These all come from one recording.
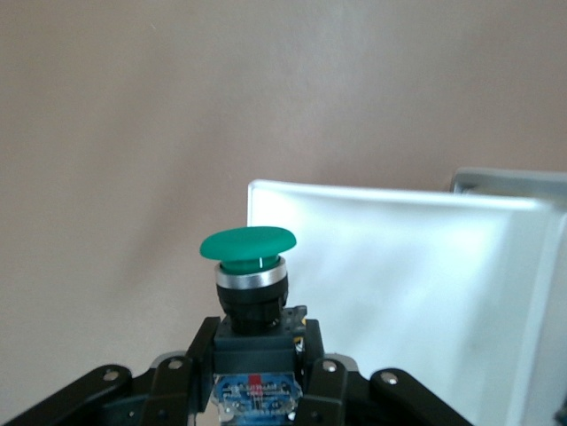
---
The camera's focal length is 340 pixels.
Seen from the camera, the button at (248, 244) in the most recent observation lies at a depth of 13.2 cm.
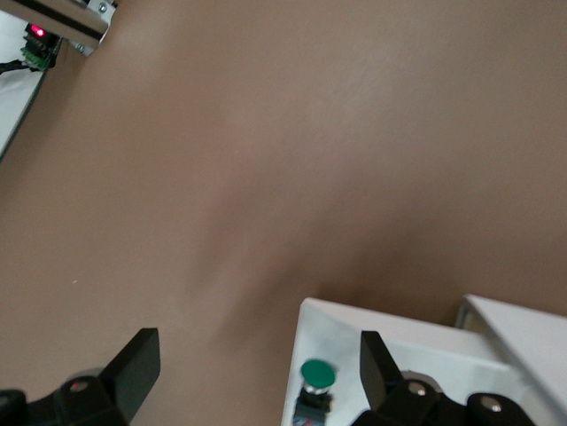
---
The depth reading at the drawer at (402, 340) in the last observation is 30.5 cm.
